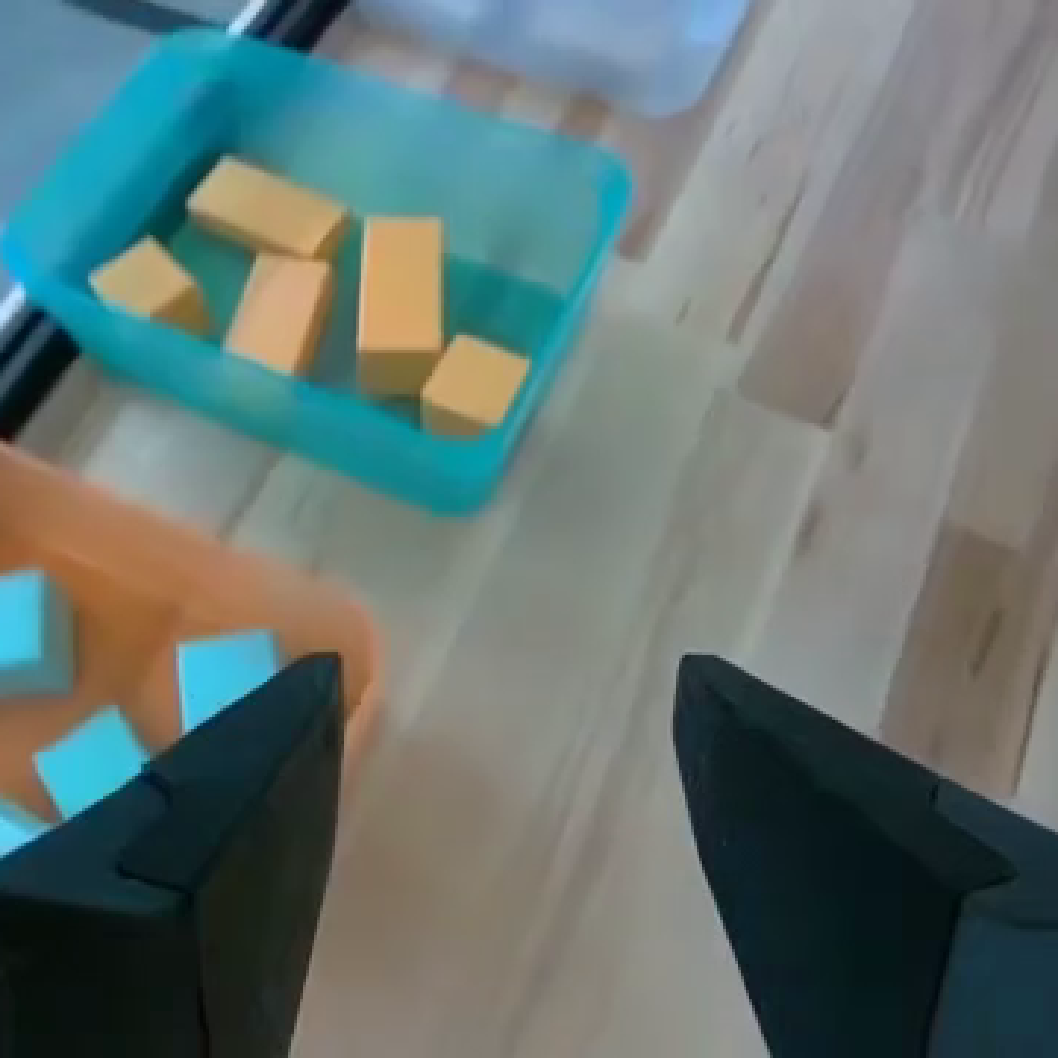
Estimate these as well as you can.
To bring the teal cube at pixel <95, 759> to the middle of the view, should the viewport pan right or left?
Answer:
left
Which side of the tan block at pixel <245, 204> would you tap to send it toward the middle of the picture, left or right?
Answer:
left
Would you need to add to the tan block at pixel <245, 204>'s x-coordinate to reach the centre's x?
Answer:
yes
